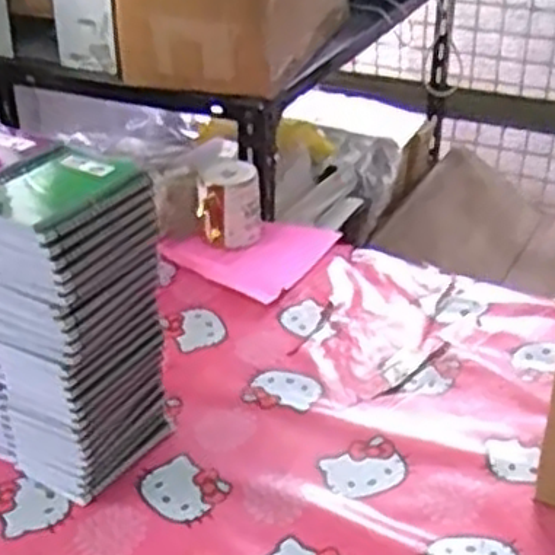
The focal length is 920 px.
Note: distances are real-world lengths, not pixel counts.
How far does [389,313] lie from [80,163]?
451 mm

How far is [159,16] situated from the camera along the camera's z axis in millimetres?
1234

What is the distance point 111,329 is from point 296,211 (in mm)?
670

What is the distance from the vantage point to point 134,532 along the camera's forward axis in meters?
0.794

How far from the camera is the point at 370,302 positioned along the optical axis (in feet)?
3.653

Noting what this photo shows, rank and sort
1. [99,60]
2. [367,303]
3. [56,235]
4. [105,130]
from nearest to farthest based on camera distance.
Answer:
[56,235] → [367,303] → [99,60] → [105,130]

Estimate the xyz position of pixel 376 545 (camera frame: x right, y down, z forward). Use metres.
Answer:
(0.086, 0.232, 0.779)

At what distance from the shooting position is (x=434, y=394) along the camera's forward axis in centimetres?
95.5

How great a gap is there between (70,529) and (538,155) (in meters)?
1.472

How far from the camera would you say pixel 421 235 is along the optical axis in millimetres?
1804

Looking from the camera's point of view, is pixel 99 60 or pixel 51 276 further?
pixel 99 60

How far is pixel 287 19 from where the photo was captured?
132.7cm

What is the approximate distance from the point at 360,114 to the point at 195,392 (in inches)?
44.74

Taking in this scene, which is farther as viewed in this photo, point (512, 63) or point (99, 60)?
point (512, 63)

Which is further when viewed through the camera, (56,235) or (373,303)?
(373,303)

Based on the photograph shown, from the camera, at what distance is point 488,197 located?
193.0 centimetres

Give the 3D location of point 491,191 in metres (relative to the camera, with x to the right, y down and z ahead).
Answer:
(0.448, -0.178, 1.949)

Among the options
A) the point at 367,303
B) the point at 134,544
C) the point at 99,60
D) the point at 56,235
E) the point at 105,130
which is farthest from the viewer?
the point at 105,130

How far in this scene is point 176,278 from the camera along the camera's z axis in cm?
117.6

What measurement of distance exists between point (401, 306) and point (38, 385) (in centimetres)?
48.1

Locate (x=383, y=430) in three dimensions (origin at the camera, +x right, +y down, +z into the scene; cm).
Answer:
(10.6, 15.3, 90.8)

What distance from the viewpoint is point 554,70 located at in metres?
1.896

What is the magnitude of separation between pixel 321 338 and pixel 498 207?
3.142 ft
